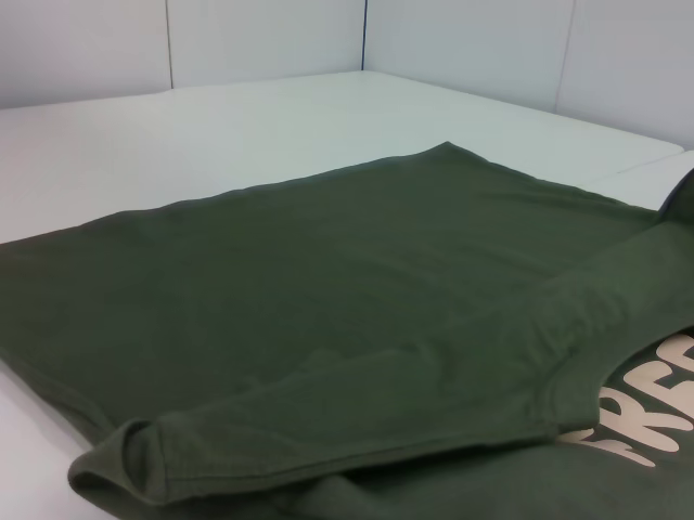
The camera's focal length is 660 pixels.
At what distance from the camera does the point at x=98, y=20 appear?
A: 87 centimeters B: 53 centimeters
-> A
What's the depth to the point at x=388, y=468?
A: 46 centimeters B: 18 centimeters C: 28 centimeters
-> C
What's the 3D distance the point at x=203, y=244 to the point at x=663, y=217?
A: 26 centimeters B: 18 centimeters C: 12 centimeters D: 37 centimeters
-> D
Let me know the depth of the point at x=203, y=244.
A: 49 centimeters B: 25 centimeters
-> A
Find the depth of the point at x=663, y=217.
A: 95 centimeters B: 31 centimeters C: 55 centimeters
-> C
